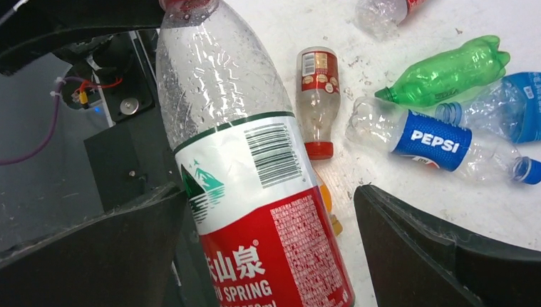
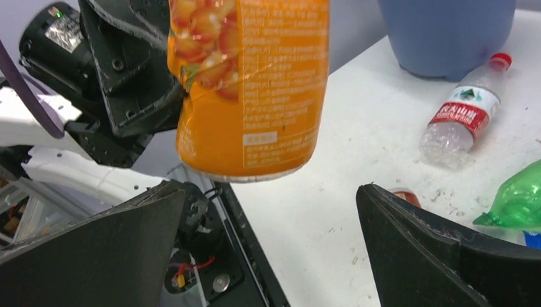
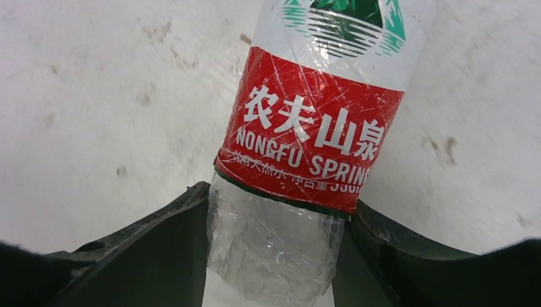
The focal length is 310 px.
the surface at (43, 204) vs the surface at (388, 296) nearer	surface at (388, 296)
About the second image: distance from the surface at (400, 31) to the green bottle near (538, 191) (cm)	35.1
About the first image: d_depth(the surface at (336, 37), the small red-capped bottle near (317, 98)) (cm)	7.8
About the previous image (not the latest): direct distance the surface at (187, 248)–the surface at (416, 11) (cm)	54.0
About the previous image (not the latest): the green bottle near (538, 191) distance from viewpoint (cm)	33.4
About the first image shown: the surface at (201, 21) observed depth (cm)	14.3
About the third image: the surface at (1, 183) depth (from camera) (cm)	20.0
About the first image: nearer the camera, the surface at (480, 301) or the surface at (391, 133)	surface at (480, 301)
